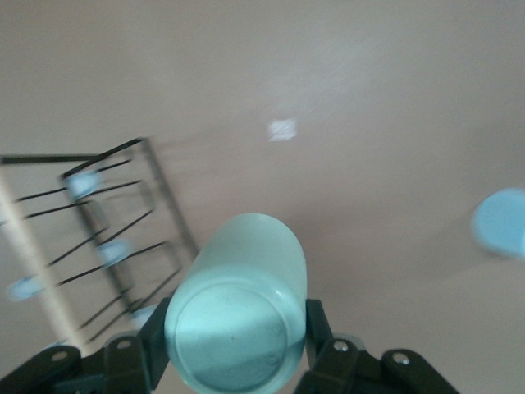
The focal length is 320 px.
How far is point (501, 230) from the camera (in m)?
0.386
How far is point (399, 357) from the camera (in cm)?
10.3
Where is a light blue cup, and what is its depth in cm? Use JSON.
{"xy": [235, 320], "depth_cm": 12.3}
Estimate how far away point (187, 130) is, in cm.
41.3
